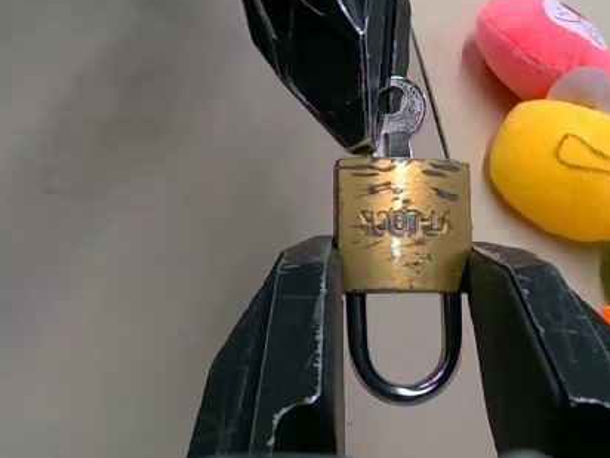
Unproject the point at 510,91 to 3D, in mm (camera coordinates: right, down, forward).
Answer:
(125, -84, 346)

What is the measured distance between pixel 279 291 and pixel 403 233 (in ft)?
0.119

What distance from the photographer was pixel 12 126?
197mm

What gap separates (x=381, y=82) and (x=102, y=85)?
13.8 cm

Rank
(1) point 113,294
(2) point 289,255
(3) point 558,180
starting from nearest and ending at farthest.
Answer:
(2) point 289,255
(1) point 113,294
(3) point 558,180

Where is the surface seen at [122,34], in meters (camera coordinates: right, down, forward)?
(-0.070, -0.075, 0.232)

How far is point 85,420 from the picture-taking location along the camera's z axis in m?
0.172

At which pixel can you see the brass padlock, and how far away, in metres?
(403, 223), 0.110 metres

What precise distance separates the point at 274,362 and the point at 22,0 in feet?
0.660

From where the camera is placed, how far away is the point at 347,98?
115mm

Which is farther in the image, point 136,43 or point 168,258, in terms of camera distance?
point 136,43

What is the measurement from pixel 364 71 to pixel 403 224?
0.030m

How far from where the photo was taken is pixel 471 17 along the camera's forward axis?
36.4 centimetres

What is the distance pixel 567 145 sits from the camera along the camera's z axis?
0.281 meters

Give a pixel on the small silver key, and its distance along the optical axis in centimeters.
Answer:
(400,113), 11.8 centimeters

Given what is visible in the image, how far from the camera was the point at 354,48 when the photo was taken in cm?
11.1

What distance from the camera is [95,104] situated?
0.704 feet

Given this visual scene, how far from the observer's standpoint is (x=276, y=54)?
0.386 ft

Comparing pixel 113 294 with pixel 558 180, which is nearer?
pixel 113 294
